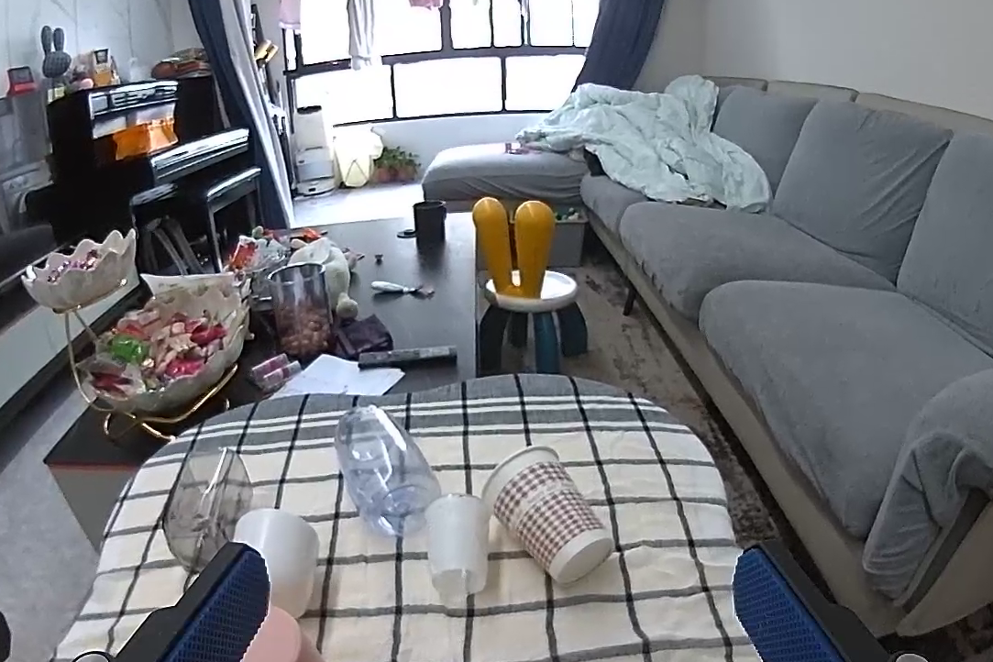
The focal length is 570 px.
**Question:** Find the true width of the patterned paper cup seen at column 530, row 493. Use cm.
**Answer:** about 5.8 cm

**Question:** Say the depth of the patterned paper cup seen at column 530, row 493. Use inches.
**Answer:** about 16.1 in

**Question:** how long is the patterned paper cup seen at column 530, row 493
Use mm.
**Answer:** about 105 mm

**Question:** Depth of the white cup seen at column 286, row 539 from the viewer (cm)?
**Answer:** about 37.3 cm

